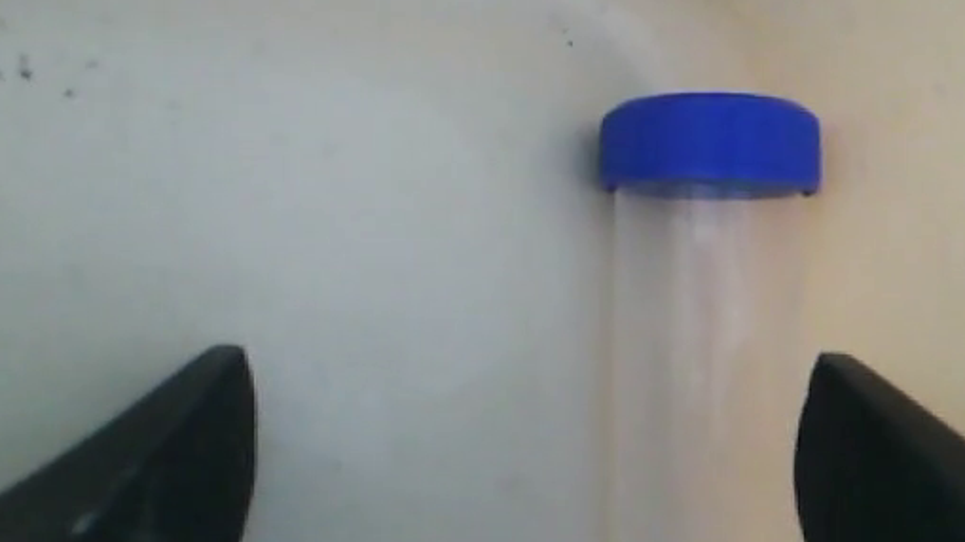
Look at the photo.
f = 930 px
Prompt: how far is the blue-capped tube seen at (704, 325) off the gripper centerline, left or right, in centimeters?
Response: Approximately 2.7 cm right.

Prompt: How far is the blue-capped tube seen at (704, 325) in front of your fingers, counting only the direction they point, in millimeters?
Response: Looks like 28 mm.

